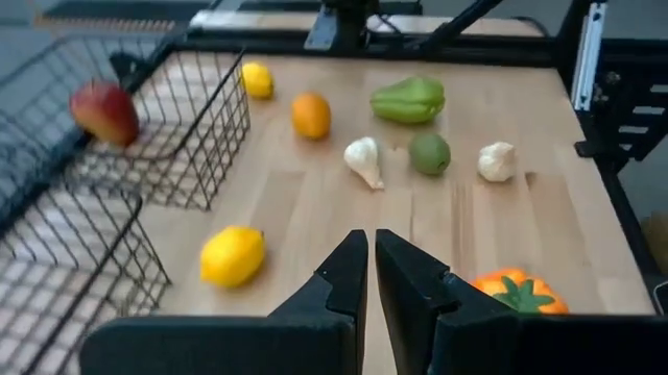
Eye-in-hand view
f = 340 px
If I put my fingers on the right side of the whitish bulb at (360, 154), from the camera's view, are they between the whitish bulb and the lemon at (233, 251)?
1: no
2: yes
1
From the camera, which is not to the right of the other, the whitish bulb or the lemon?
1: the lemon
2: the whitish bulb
1
